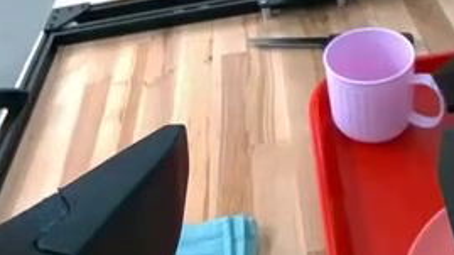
Query: Is the pink mug at (367, 95) small enough across to fit a 20 centimetres opening?
Result: yes
